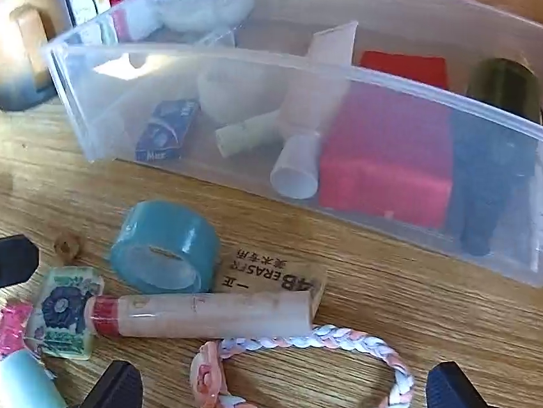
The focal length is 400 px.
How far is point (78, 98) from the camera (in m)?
0.173
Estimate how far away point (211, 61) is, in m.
0.129
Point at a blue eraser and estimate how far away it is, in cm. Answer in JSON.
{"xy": [169, 122], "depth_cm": 16.6}
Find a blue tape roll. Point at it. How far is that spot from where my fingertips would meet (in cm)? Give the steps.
Where the fingertips would meet: at (285, 373), depth ≈ 12.9 cm
Blue tape roll: at (166, 246), depth ≈ 12.9 cm
Ahead = object depth − fingertip depth = 12.9 − 12.9 = 0.0 cm
Right of the fingertips ≈ -4.0 cm
Down from the fingertips ≈ -4.2 cm
Total distance = √(ahead² + right² + down²) = √(0.0² + (-4.0)² + (-4.2)²) = 5.8 cm
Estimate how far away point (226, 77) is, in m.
0.133
